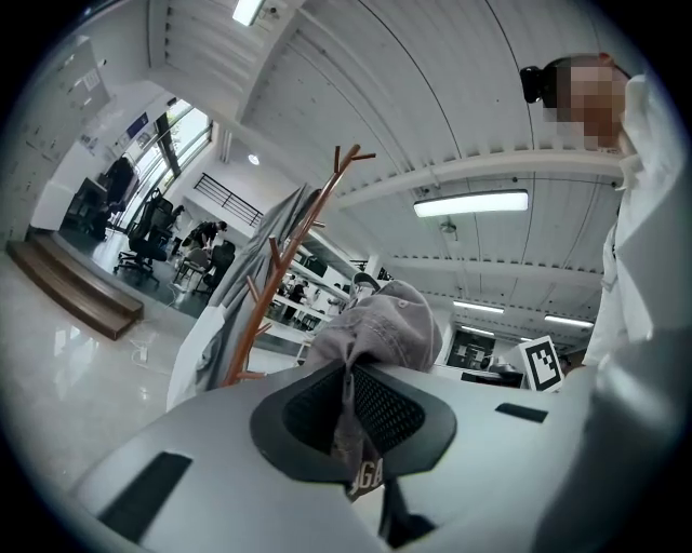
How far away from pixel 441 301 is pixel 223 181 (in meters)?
8.56

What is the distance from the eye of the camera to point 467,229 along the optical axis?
2037mm

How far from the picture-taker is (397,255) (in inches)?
144.58

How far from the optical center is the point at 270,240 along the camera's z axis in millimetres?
361

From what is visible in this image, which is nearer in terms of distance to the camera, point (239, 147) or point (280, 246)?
point (280, 246)

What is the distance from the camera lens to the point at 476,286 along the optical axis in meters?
3.21

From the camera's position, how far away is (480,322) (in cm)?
421.8

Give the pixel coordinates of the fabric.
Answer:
(353, 416)

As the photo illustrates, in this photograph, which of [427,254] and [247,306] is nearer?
[247,306]

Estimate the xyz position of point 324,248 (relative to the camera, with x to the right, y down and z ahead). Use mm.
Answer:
(-288, -376, 2152)

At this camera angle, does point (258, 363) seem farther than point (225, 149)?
No

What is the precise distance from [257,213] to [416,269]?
6414 millimetres

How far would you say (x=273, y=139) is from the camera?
5.981 ft

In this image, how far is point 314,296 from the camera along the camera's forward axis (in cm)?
457.4

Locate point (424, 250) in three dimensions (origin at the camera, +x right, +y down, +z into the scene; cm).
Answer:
(154.6, -53.6, 303.4)

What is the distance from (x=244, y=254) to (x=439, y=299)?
4.83 meters

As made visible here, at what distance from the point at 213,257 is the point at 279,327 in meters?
1.71

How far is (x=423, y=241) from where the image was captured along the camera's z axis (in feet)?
9.18
